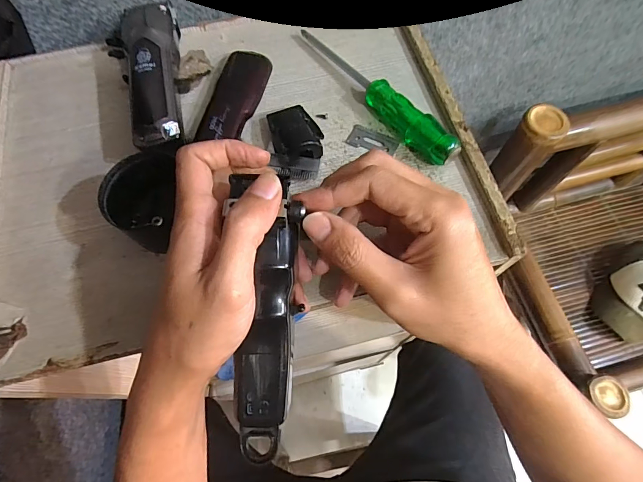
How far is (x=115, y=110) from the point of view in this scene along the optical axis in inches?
13.33

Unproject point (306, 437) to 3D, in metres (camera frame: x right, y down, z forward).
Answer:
(-0.041, 0.535, 1.016)

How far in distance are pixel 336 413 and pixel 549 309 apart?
2.030 feet

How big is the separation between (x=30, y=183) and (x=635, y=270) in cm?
100.3

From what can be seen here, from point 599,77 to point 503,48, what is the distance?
23.4 centimetres

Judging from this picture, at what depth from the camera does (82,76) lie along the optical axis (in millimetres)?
349

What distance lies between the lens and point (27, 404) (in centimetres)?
44.0

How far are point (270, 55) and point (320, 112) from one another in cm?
8.2

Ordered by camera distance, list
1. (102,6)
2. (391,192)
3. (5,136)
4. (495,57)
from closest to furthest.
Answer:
(391,192) → (5,136) → (102,6) → (495,57)

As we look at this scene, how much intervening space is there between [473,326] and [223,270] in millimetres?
139

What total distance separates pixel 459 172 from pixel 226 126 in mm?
192

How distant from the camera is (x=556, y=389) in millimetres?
231

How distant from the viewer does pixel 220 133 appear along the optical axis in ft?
0.988

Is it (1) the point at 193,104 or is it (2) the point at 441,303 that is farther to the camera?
(1) the point at 193,104

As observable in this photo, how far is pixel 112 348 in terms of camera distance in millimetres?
257

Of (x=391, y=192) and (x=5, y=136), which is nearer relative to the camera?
(x=391, y=192)

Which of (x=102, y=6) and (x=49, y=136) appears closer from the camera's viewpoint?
(x=49, y=136)

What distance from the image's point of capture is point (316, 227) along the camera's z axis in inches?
8.45

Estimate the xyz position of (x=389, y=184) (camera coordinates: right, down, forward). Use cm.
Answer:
(3.6, -3.0, 19.9)

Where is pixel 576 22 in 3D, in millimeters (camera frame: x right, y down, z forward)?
(356, -305, 521)

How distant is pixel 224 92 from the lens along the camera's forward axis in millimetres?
318

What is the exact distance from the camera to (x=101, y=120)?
0.331 m

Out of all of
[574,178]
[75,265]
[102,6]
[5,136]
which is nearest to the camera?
[75,265]
